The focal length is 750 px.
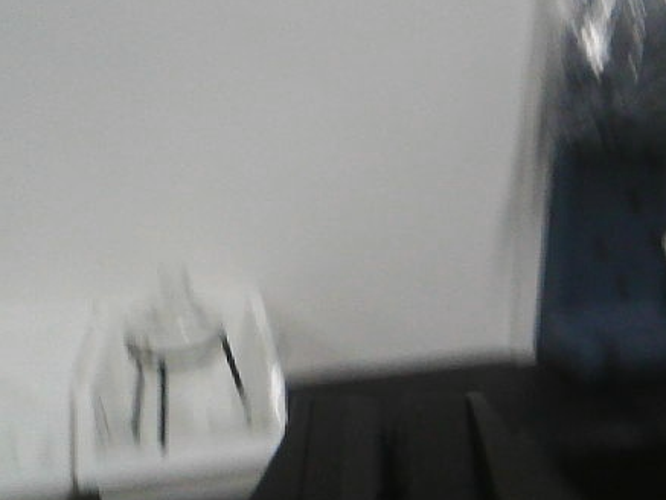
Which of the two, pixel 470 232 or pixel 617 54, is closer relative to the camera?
pixel 617 54

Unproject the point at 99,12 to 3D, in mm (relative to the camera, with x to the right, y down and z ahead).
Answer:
(-205, -210, 688)

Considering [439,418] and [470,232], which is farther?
[470,232]

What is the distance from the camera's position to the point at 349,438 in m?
0.104

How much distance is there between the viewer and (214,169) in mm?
742

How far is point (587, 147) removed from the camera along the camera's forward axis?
765mm

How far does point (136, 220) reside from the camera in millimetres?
741

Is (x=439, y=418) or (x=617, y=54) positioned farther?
(x=617, y=54)

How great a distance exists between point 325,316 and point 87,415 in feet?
0.920

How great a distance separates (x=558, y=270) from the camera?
0.820m

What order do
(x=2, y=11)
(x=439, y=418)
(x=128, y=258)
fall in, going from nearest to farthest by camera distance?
(x=439, y=418), (x=2, y=11), (x=128, y=258)

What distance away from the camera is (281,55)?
0.725 meters

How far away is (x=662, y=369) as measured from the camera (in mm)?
820

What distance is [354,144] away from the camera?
0.760 metres

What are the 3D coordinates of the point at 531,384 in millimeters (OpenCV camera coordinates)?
(226, 154, 845)

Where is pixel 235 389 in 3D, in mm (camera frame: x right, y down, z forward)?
(-84, 122, 666)

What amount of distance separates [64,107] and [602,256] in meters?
0.562

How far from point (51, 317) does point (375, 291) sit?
1.059ft

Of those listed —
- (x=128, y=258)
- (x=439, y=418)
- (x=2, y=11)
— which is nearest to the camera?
(x=439, y=418)

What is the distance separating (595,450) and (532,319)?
0.611 ft

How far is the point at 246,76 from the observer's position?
0.724 metres

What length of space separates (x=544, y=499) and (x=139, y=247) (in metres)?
0.697

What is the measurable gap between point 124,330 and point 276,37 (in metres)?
0.323
